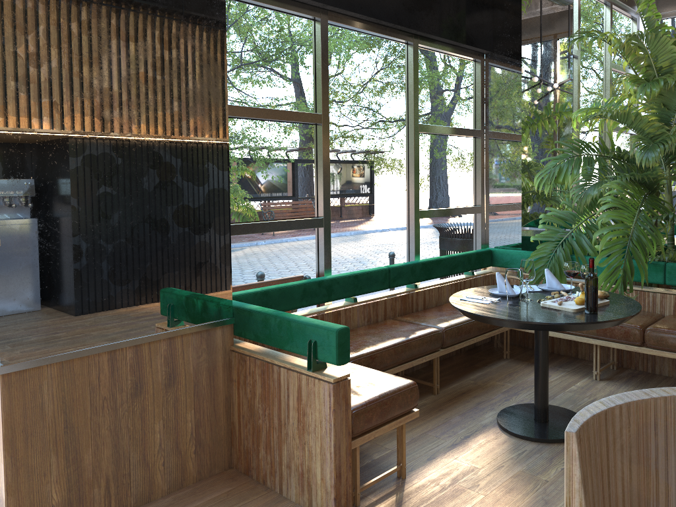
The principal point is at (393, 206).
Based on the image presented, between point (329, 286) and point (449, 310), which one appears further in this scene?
point (449, 310)

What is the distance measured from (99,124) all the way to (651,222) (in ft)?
12.5

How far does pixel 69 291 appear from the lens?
243 centimetres

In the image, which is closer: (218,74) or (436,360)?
(218,74)

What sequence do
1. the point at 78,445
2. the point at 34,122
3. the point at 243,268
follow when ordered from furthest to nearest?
the point at 243,268, the point at 78,445, the point at 34,122

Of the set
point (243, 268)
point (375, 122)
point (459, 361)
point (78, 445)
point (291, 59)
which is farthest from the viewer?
point (459, 361)

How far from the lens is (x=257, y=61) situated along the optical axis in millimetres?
3618

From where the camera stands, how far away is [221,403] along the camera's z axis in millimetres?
2981

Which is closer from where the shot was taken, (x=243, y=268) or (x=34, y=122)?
(x=34, y=122)

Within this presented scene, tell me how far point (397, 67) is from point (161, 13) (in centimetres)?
220

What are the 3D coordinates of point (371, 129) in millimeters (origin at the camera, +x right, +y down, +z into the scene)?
(-165, -581, 4393)

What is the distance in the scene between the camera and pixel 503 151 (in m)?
5.32

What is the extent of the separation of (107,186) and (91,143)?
7.6 inches

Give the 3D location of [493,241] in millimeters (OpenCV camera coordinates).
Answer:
(922, 327, 5425)

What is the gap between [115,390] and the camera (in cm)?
258

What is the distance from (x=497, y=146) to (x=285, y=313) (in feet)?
10.2

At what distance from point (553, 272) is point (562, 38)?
242cm

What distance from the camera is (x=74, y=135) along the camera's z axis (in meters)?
2.43

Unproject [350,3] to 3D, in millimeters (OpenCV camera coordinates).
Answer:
(-300, -1382, 3991)

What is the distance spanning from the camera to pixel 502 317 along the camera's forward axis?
3.07 meters

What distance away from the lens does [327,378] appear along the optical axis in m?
2.51

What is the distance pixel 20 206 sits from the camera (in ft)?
7.52

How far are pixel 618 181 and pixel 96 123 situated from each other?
12.1 feet
